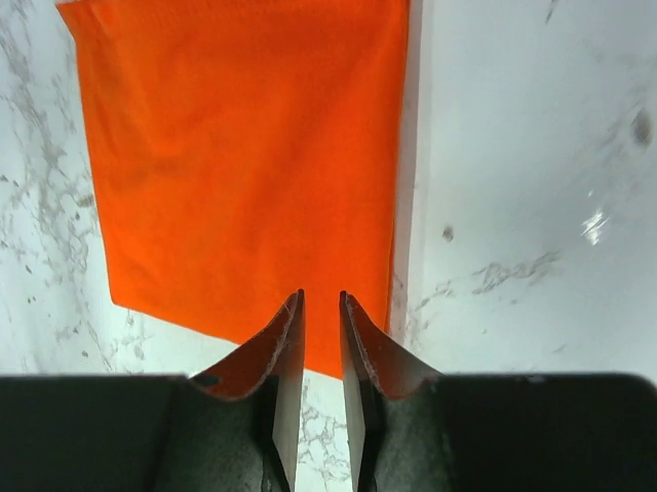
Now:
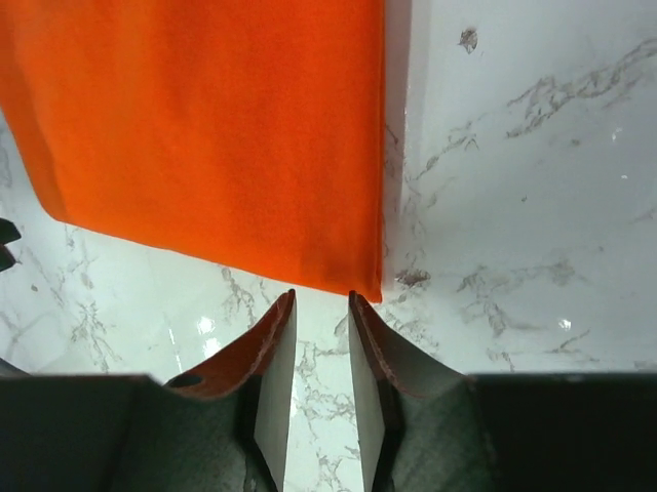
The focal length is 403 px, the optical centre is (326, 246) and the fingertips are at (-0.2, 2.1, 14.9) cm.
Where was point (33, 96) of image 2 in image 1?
[131, 220]
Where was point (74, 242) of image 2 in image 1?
[134, 321]
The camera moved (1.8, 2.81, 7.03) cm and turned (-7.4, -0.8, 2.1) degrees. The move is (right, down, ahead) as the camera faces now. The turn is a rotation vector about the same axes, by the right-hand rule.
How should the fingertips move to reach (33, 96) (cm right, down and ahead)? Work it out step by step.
Match in image 1: (131, 220)
Lens distortion: small
Without the rotation = (131, 220) rotated by (7.4, 0.8, -2.1) degrees = (133, 175)
Parallax in x = 133 − 33 = 100 px
Pixels from centre = 133 − 326 = -193 px
Depth = (focal length × move right − pixels from centre × move ahead) / parallax = (403 × 1.8 − (-193) × 7.03) / 100 = (725.4 − (-1356.79)) / 100 = 2082.19 / 100 = 20.8 cm
Right of the camera ≈ -15.4 cm
Down from the camera ≈ -7.9 cm
From the fingertips = (right, down, depth) − fingertips = (-15.4, -7.9, 20.8) − (-0.2, 2.1, 14.9) = (-15.2, -10.0, 5.9) cm
Between the fingers? no
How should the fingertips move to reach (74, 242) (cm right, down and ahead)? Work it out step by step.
Match in image 1: (134, 321)
Lens distortion: small
Without the rotation = (134, 321) rotated by (7.4, 0.8, -2.1) degrees = (146, 275)
Parallax in x = 146 − 74 = 72 px
Pixels from centre = 146 − 326 = -180 px
Depth = (focal length × move right − pixels from centre × move ahead) / parallax = (403 × 1.8 − (-180) × 7.03) / 72 = (725.4 − (-1265.4)) / 72 = 1990.8 / 72 = 27.6 cm
Right of the camera ≈ -17.5 cm
Down from the camera ≈ -0.3 cm
From the fingertips = (right, down, depth) − fingertips = (-17.5, -0.3, 27.6) − (-0.2, 2.1, 14.9) = (-17.3, -2.4, 12.7) cm
Between the fingers? no
